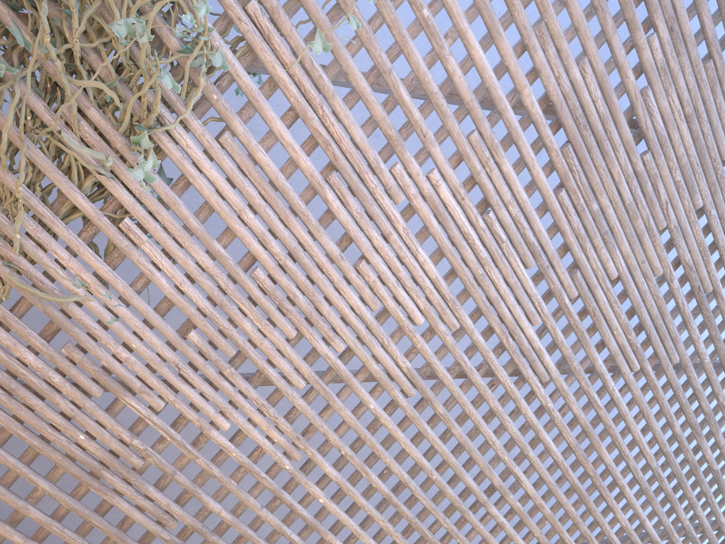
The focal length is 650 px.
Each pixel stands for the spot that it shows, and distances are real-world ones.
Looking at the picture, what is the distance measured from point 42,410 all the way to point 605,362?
191cm

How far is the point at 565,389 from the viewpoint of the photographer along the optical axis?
7.65ft

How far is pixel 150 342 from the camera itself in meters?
1.73

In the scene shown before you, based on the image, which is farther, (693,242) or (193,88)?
(693,242)

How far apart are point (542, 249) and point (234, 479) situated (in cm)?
121

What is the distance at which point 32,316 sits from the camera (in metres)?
2.90

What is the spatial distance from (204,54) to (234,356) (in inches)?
26.9

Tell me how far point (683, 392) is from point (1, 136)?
2.37 meters

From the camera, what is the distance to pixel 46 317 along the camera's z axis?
2.92 meters

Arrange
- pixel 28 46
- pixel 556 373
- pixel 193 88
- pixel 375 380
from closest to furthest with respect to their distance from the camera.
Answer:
pixel 28 46 < pixel 193 88 < pixel 375 380 < pixel 556 373

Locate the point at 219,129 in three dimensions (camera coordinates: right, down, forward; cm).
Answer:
(-59, -54, 314)

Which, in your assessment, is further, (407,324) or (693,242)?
(693,242)

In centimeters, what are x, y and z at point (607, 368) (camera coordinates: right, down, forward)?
(92, 34, 249)

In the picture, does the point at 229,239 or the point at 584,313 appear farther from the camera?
the point at 584,313

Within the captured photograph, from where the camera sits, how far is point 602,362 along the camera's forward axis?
94.5 inches

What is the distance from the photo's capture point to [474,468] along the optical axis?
11.9 feet

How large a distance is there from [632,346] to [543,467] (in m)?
0.54

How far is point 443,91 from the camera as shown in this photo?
2.12 meters

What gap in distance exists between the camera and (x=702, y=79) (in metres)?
2.45

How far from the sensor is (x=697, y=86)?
2.46 meters

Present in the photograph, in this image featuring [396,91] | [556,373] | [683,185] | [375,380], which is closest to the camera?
[396,91]

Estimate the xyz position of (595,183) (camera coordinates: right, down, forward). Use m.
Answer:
(0.73, -0.25, 2.31)

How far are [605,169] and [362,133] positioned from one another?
833mm
